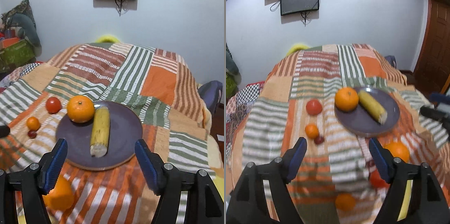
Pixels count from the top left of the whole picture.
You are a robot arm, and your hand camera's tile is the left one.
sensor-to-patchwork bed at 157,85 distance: 388 millimetres
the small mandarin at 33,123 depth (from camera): 283 millimetres
